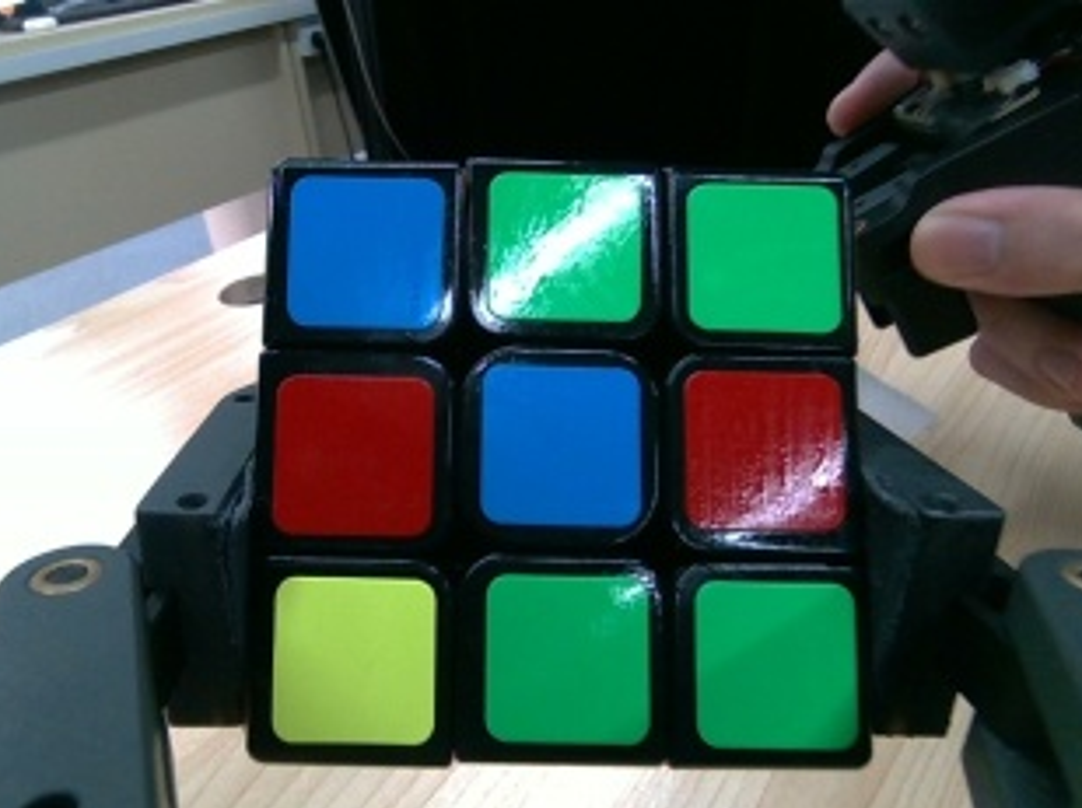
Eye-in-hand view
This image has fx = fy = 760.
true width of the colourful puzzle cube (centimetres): 6.2
